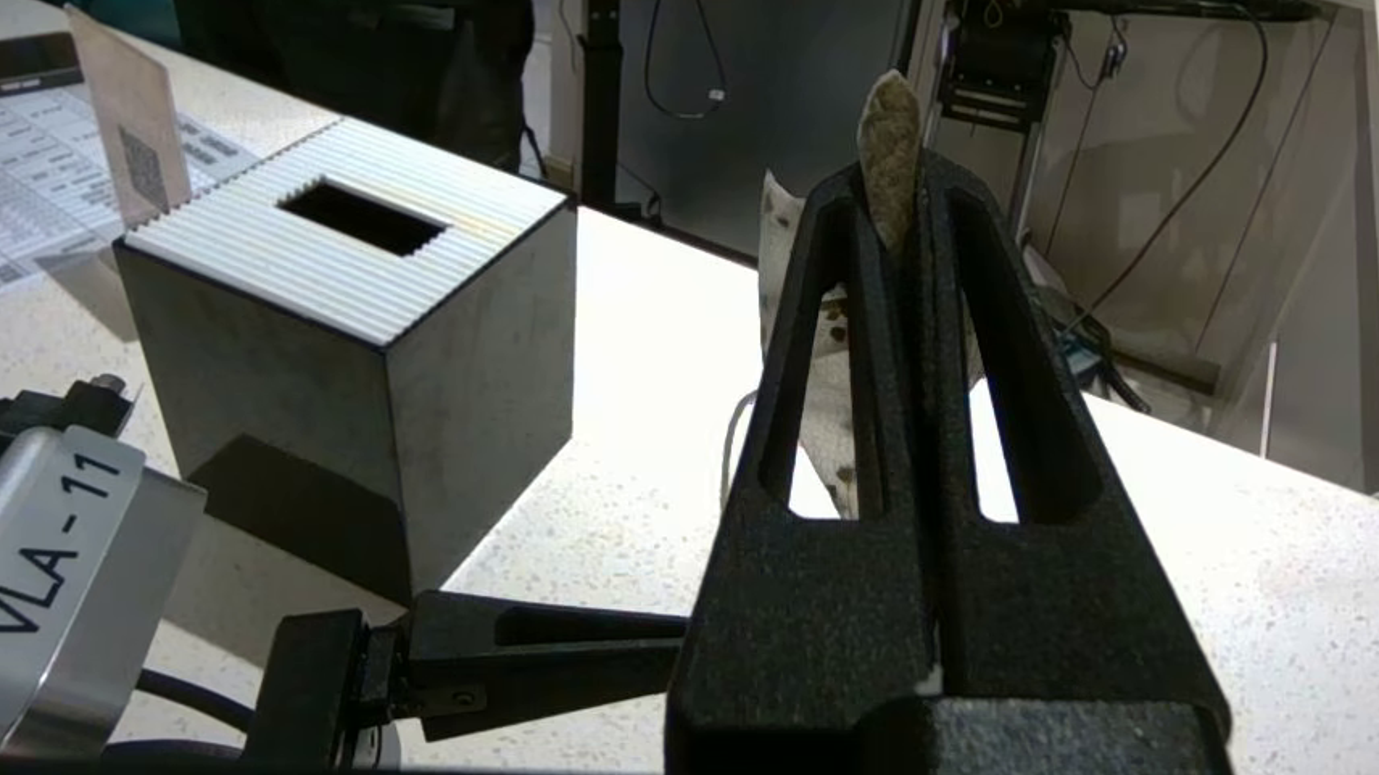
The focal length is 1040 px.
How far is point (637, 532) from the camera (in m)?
0.516
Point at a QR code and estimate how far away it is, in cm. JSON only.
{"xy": [142, 132], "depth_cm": 56.9}
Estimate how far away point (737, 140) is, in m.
1.881
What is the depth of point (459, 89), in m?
1.035
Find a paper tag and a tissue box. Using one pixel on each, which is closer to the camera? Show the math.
Paper tag: pixel (888, 136), depth ≈ 12.3 cm
Tissue box: pixel (342, 356), depth ≈ 39.3 cm
Comparison: 12.3 < 39.3
Closer to the camera: paper tag
